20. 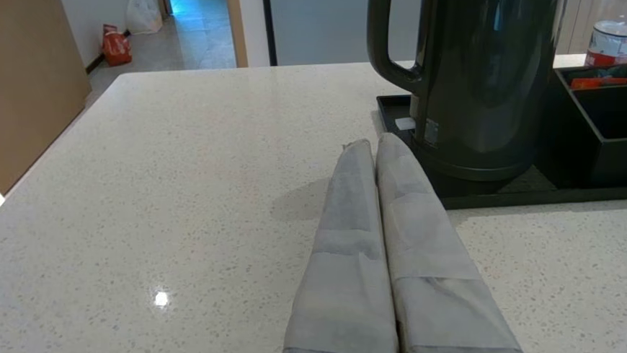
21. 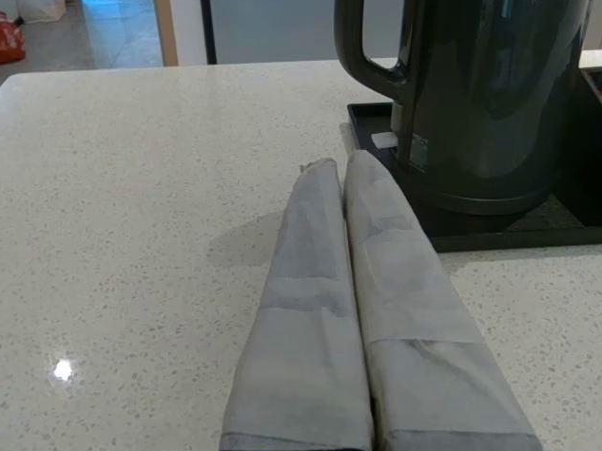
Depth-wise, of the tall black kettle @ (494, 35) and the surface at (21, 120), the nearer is the tall black kettle @ (494, 35).
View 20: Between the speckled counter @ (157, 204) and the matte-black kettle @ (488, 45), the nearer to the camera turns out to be the matte-black kettle.
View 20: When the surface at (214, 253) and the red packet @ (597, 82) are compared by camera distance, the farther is the red packet @ (597, 82).
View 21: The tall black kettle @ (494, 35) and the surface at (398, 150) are 13.2 cm apart.
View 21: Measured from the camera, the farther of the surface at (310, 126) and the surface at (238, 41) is the surface at (238, 41).
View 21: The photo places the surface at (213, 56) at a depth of 202.3 cm.
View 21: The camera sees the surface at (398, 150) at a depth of 53.4 cm.
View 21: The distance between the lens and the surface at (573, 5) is 42.9 cm.
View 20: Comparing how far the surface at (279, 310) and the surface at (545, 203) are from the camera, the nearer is the surface at (279, 310).
